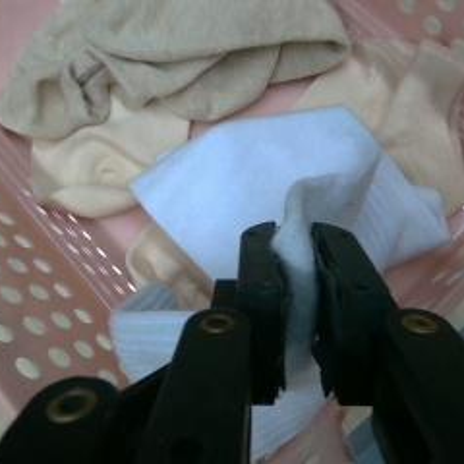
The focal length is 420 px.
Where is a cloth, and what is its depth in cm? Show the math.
Position in the image: (184, 60)
Edges: (10, 76), (347, 35)
Size in pixels = sqrt((347 - 10)^2 + (76 - 35)^2) = 339 px
True size: about 16.5 cm
Depth = focal length * true size / size in pixels = 420 * 16.5 / 339 = 20.4 cm
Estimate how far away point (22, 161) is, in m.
0.215
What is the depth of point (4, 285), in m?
0.154
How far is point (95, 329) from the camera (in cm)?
17.9
